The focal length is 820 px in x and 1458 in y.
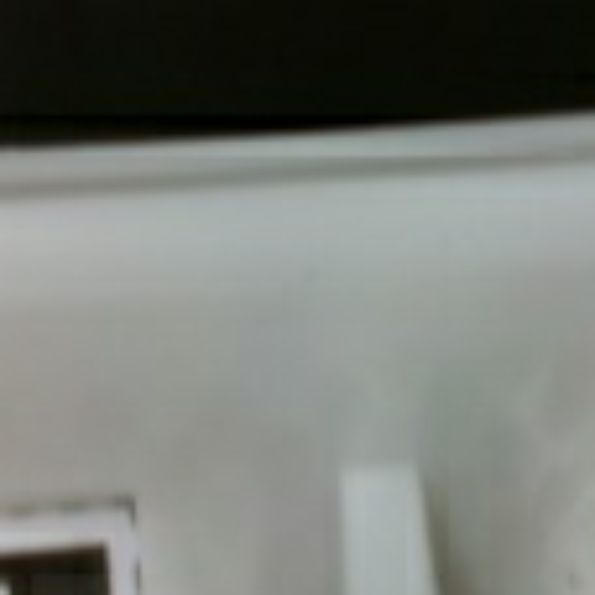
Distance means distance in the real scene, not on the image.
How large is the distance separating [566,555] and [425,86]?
0.052 m

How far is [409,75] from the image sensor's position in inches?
5.55

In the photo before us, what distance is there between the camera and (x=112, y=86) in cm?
13.9

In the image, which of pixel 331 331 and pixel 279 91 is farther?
pixel 279 91

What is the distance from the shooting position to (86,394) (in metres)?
0.106

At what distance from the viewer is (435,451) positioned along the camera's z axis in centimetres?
10.8

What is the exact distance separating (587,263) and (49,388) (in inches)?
2.69

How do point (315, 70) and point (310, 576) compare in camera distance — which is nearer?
point (310, 576)

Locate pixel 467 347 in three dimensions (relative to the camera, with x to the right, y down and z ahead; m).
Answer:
(0.022, 0.004, 0.104)

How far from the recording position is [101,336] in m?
0.104

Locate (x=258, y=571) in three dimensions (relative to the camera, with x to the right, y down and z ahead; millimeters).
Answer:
(-5, 21, 112)

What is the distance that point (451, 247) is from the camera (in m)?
0.101

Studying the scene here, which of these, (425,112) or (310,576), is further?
(425,112)

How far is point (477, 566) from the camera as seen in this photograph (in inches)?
4.40

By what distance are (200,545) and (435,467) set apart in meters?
0.032

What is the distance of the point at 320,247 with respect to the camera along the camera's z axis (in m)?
0.101

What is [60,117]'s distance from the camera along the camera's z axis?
14.0 cm

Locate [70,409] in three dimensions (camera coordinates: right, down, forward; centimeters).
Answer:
(-2.9, 0.8, 10.6)

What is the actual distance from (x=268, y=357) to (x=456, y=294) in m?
0.024
